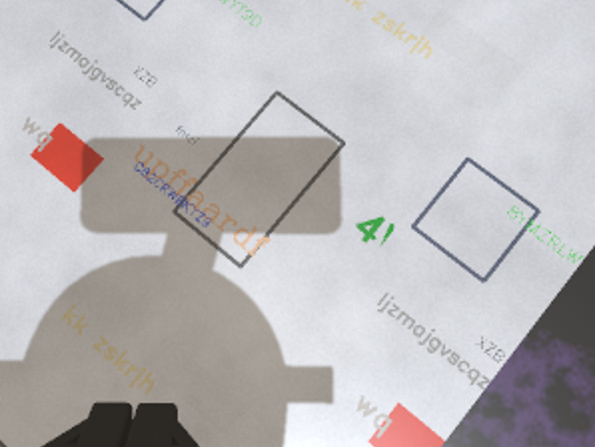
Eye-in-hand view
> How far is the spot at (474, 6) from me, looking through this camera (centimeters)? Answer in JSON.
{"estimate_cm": 25.3}
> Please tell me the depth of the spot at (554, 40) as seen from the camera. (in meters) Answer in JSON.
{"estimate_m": 0.251}
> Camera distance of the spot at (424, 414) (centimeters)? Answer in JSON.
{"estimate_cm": 22.7}
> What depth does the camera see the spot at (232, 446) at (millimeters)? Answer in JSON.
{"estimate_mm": 223}
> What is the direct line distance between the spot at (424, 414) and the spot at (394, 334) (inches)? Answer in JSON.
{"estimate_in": 1.0}
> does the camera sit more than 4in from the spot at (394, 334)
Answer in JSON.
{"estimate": true}
